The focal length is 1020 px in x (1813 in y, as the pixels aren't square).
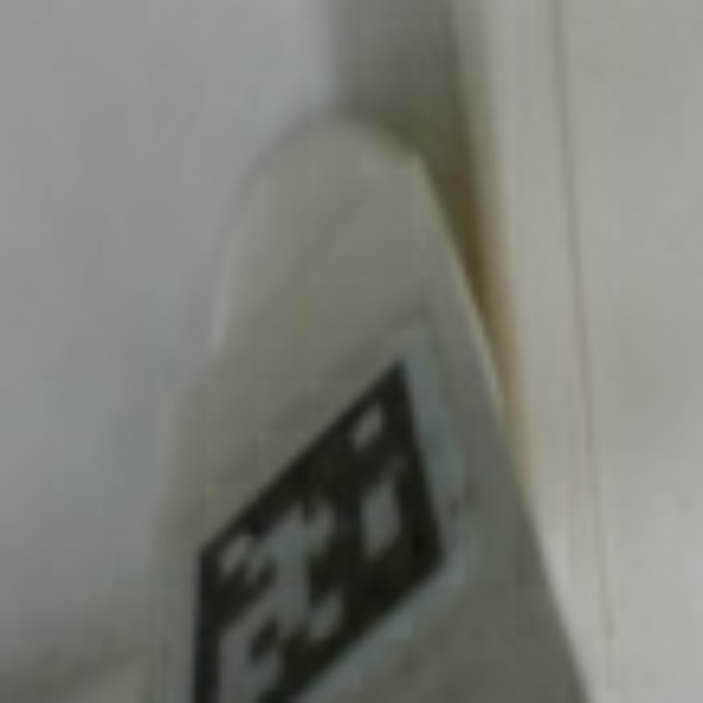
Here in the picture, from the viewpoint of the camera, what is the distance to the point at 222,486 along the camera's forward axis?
9.0 centimetres

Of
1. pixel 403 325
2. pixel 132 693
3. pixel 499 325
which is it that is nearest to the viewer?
pixel 403 325

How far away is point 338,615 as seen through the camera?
69mm

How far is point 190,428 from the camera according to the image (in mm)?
103

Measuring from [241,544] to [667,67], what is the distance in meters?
0.050

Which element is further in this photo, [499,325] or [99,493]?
[99,493]

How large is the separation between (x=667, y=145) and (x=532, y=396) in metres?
0.019

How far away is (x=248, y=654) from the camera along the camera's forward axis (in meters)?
0.073

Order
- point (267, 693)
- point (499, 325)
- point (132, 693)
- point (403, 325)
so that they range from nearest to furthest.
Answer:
point (267, 693) → point (403, 325) → point (499, 325) → point (132, 693)

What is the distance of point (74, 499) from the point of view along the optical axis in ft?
0.432

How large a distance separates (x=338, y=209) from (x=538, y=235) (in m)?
0.022

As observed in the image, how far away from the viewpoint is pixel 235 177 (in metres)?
0.126

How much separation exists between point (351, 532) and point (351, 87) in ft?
0.187

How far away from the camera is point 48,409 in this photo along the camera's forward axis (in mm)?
129

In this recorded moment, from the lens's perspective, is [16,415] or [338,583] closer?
[338,583]

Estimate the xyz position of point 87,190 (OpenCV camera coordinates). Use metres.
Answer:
(-0.032, -0.011, 0.125)

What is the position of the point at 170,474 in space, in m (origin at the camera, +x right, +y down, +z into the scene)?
(-0.018, 0.007, 0.100)

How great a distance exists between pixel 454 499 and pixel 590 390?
0.140 ft

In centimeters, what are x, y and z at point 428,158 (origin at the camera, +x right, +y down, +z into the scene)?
(1.0, -1.3, 12.7)

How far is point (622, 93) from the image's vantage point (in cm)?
10.2

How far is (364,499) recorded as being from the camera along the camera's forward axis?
0.076m

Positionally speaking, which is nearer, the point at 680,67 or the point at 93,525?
the point at 680,67
